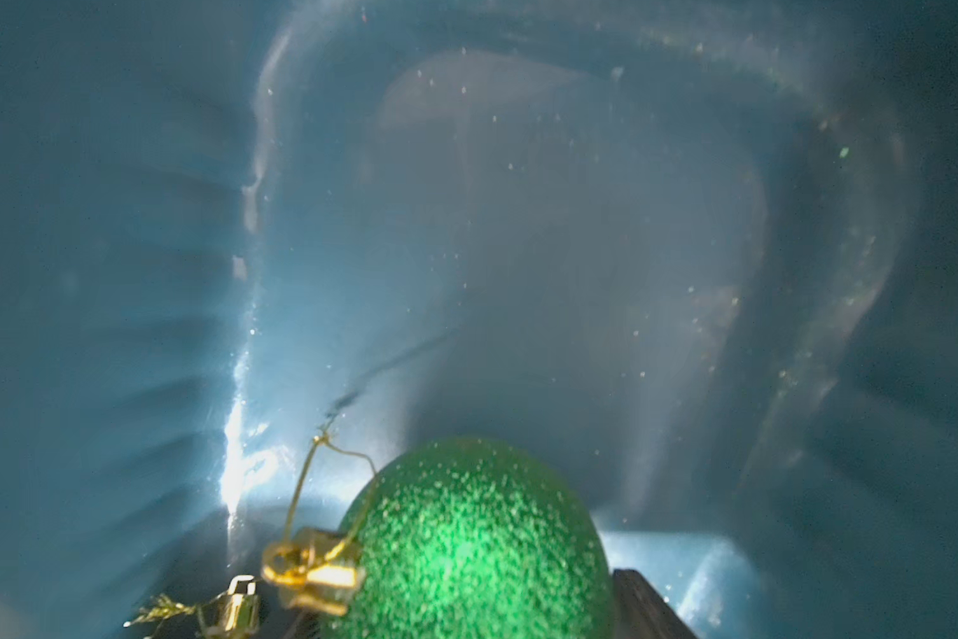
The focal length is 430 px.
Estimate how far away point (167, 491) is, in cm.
11.0
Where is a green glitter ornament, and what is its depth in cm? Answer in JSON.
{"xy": [481, 614], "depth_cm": 7.1}
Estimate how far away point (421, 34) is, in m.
0.094
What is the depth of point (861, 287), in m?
0.090
